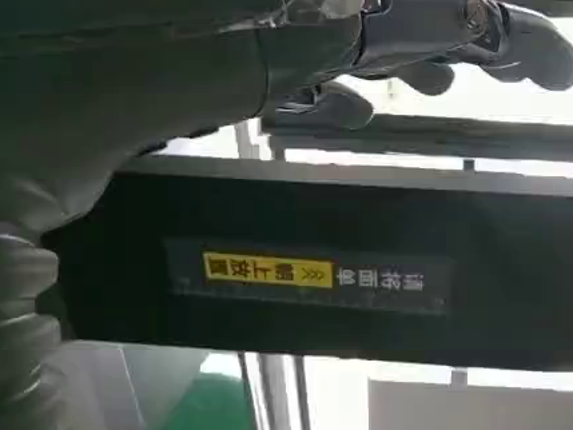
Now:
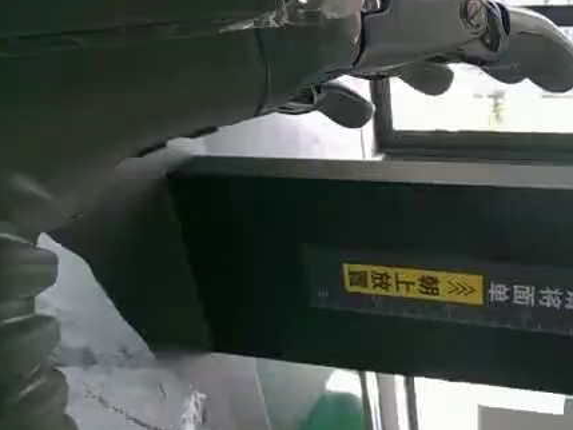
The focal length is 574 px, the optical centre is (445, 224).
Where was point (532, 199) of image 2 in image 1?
[371, 195]
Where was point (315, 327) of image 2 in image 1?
[179, 312]
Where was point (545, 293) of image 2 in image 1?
[386, 276]
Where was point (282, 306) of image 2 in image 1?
[145, 293]
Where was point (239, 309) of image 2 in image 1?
[102, 297]
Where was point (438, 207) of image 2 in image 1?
[289, 202]
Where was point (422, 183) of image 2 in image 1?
[274, 180]
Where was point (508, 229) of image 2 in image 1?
[351, 221]
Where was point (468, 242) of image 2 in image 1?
[317, 232]
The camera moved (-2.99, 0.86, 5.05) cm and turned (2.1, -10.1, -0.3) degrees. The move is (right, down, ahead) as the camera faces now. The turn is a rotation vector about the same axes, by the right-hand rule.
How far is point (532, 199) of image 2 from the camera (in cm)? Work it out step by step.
Same point in image 1: (371, 195)
Lens distortion: small
With the camera's turn undone = (371, 195) rotated by (-2.1, 10.1, 0.3) degrees = (473, 216)
Shift in x = 473 - 532 = -59 px
Pixels from centre = 473 - 445 = 28 px
Depth = (focal length × move right - pixels from centre × move ahead) / shift = (574 × (-2.99) - 28 × 5.05) / (-59) = (-1716.26 - 141.4) / (-59) = -1857.66 / (-59) = 31.5 cm
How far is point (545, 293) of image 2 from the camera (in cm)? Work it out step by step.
Same point in image 1: (386, 276)
Lens distortion: small
With the camera's turn undone = (386, 276) rotated by (-2.1, 10.1, 0.3) degrees = (487, 297)
Shift in x = 487 - 545 = -58 px
Pixels from centre = 487 - 445 = 42 px
Depth = (focal length × move right - pixels from centre × move ahead) / shift = (574 × (-2.99) - 42 × 5.05) / (-58) = (-1716.26 - 212.1) / (-58) = -1928.36 / (-58) = 33.2 cm
